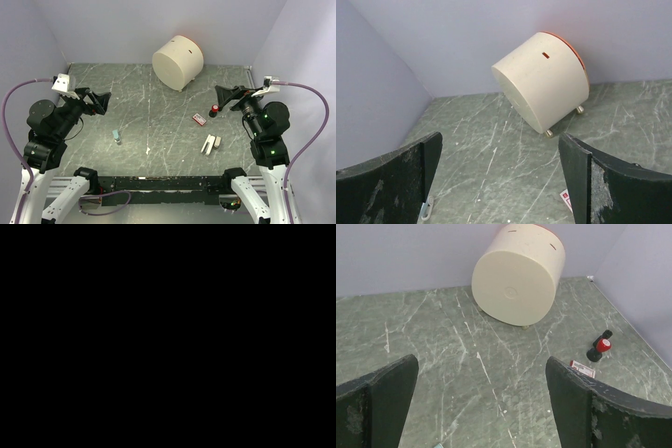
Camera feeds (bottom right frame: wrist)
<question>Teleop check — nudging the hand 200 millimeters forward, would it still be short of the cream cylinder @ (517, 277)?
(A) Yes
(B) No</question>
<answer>A</answer>
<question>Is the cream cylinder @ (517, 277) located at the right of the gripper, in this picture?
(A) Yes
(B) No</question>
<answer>A</answer>
